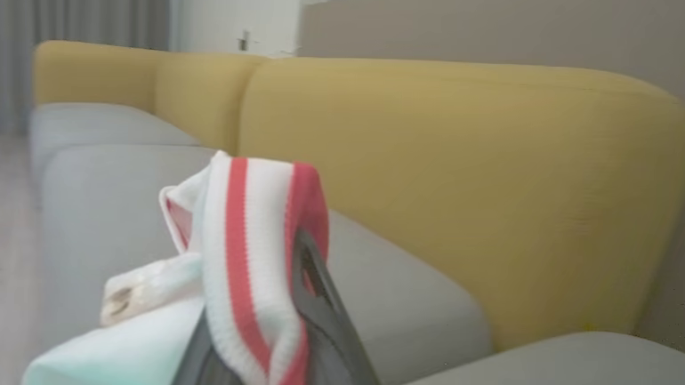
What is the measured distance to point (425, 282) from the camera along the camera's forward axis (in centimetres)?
68.0

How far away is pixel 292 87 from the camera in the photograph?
120.0 centimetres

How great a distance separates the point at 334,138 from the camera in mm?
1034

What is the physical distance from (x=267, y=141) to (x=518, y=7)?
2.356 feet

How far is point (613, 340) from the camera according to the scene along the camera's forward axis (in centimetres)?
58.1

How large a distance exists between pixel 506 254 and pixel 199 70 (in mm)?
1461

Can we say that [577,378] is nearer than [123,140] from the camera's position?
Yes

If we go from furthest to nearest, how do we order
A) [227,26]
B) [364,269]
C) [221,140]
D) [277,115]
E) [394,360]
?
1. [227,26]
2. [221,140]
3. [277,115]
4. [364,269]
5. [394,360]

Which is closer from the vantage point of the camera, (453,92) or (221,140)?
(453,92)

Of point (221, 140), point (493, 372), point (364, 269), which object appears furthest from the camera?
point (221, 140)

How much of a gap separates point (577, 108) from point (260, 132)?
913mm

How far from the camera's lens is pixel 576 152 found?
64.1 cm

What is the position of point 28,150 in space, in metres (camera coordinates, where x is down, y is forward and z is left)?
(-0.262, 2.383, 1.905)

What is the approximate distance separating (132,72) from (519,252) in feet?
7.560

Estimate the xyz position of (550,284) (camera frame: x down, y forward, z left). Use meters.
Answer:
(0.134, 0.672, -0.296)

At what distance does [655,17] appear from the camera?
0.821 m

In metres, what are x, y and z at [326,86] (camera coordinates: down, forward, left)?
(-0.258, 1.080, 0.040)

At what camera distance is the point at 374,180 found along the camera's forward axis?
3.032 feet

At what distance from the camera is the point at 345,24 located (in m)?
1.554

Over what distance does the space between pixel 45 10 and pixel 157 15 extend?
77.1 centimetres

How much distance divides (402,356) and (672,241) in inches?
21.36

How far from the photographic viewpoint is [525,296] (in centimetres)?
68.7

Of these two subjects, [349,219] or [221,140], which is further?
[221,140]
